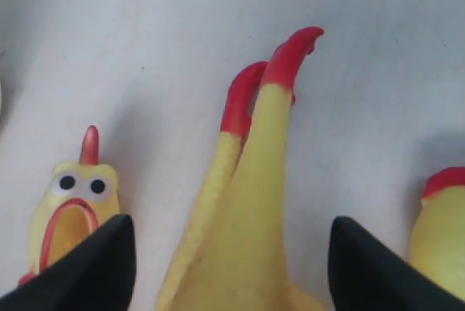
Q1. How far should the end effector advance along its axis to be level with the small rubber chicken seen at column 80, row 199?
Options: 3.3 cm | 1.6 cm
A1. 3.3 cm

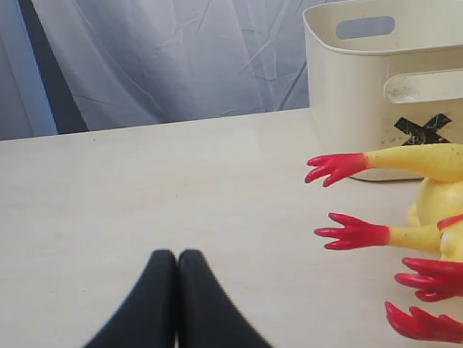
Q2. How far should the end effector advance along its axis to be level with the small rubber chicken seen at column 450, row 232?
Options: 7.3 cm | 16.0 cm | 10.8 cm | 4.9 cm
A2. 16.0 cm

